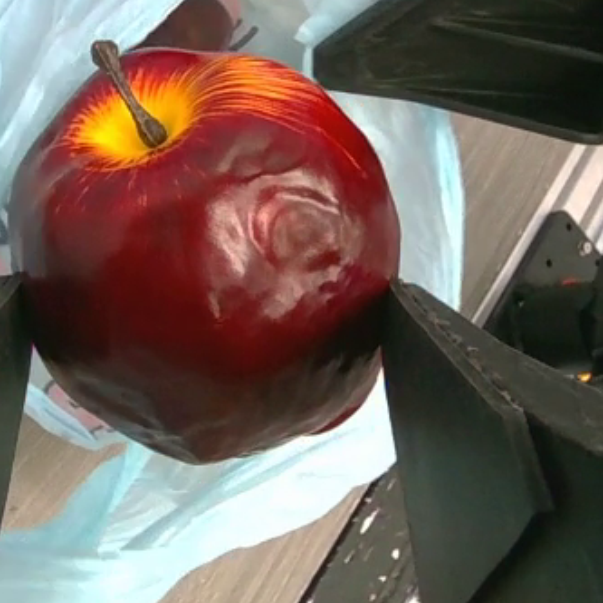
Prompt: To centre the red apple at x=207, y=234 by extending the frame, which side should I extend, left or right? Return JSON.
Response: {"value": "left"}

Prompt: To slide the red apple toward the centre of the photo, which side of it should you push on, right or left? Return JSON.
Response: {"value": "left"}

